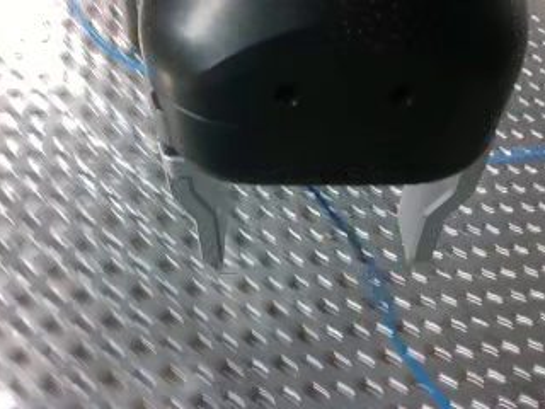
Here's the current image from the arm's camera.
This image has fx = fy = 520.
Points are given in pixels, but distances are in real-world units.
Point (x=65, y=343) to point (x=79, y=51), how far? The distance is about 19.1 cm.
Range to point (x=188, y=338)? Roughly 26.7 cm from the viewpoint.
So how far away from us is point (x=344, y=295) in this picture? It's about 28.9 cm away.
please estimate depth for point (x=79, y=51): Looks like 34.4 cm.
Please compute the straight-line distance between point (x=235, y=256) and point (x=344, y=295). ~6.5 cm
